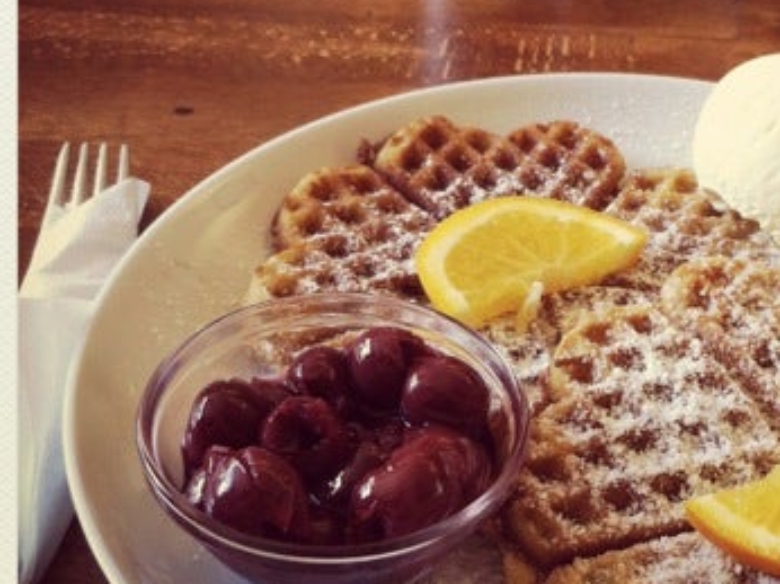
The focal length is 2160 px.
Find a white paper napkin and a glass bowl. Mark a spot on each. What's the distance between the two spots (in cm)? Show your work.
White paper napkin: at (55, 350), depth: about 63.7 cm
Glass bowl: at (269, 357), depth: about 61.9 cm
Gap across the image: about 6.6 cm
Depth gap = 63.7 - 61.9 = 1.8 cm
Distance = sqrt(gap across the image^2 + depth gap^2) = sqrt(6.6^2 + 1.8^2) = 6.8 cm
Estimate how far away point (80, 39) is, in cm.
80.1
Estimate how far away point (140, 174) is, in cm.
73.3
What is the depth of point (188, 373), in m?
0.60
